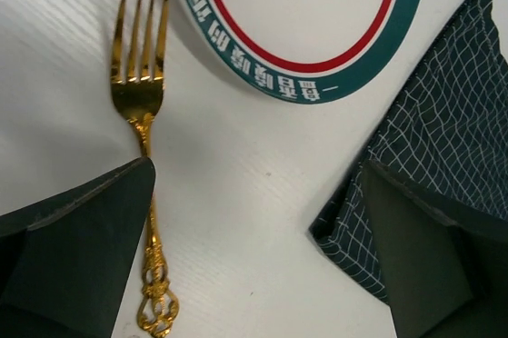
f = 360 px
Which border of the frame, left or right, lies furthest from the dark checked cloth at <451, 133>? left
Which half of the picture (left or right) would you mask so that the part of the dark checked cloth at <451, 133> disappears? right
